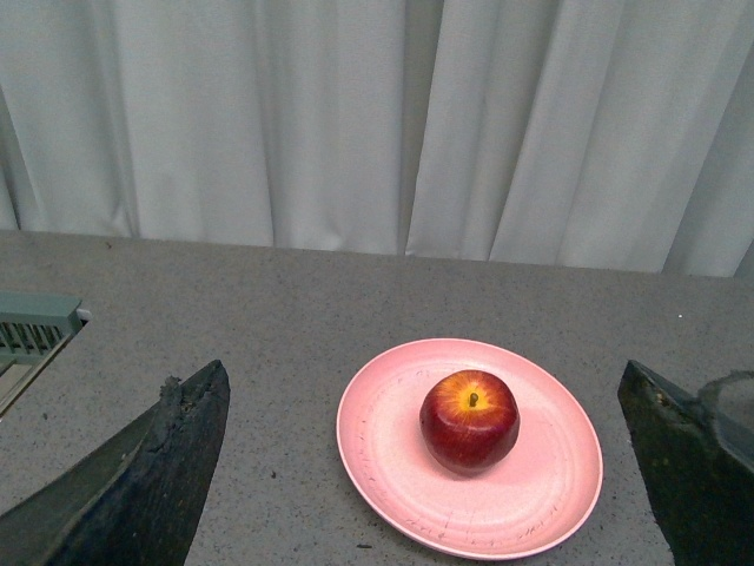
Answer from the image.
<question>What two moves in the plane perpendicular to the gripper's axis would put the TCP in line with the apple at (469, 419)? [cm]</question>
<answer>right: 6.2 / down: 20.0</answer>
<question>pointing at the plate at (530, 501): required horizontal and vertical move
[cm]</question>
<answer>right: 11.5 / down: 27.1</answer>
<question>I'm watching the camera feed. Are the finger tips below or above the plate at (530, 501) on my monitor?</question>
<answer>above</answer>
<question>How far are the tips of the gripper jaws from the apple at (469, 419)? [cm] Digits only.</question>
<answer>27.9</answer>
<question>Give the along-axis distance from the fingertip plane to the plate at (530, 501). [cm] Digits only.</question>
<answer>16.3</answer>
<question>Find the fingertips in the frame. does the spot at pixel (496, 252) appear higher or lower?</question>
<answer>higher</answer>
